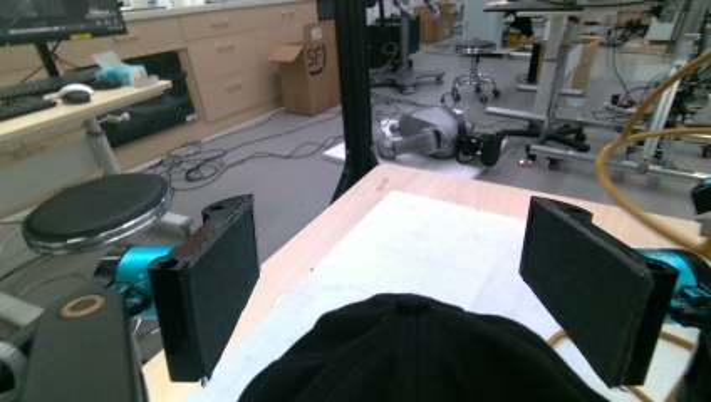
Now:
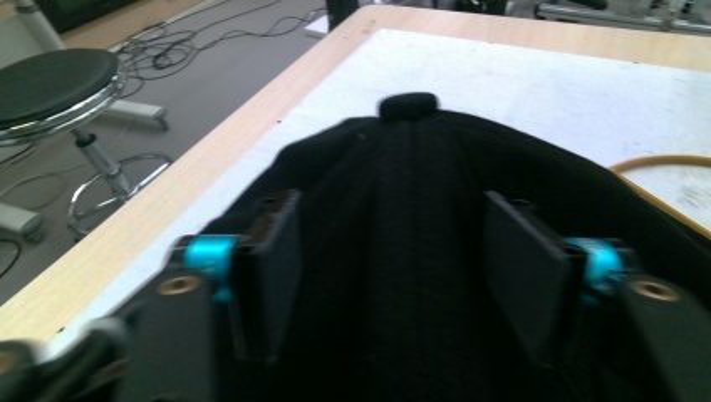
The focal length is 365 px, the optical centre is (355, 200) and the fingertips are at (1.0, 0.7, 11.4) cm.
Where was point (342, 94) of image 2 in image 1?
[362, 249]
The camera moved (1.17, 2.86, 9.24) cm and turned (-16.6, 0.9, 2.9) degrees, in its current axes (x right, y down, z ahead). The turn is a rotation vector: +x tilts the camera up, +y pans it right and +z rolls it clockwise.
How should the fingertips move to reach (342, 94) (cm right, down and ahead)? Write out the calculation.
Match in image 1: (362, 249)
Lens distortion: small
With the camera's turn undone = (362, 249) rotated by (16.6, -0.9, -2.9) degrees = (356, 142)
Disparity in y = 142 - 94 = 48 px
Pixels from centre = 142 - 200 = -58 px
Depth = (focal length · move down - pixels from centre · move ahead) / disparity = (365 · 2.86 - (-58) · 9.24) / 48 = (1043.9 - (-535.92)) / 48 = 1579.82 / 48 = 32.9 cm
Right of the camera = (x - centre x) · depth / focal length = (342 - 355) · 32.9 / 365 = -1.2 cm
Down from the camera = (y - centre y) · depth / focal length = (94 - 200) · 32.9 / 365 = -9.6 cm
From the fingertips = (right, down, depth) - fingertips = (-1.2, -9.6, 32.9) - (1.0, 0.7, 11.4) = (-2.2, -10.3, 21.5) cm
Is that point where the fingertips would close? no
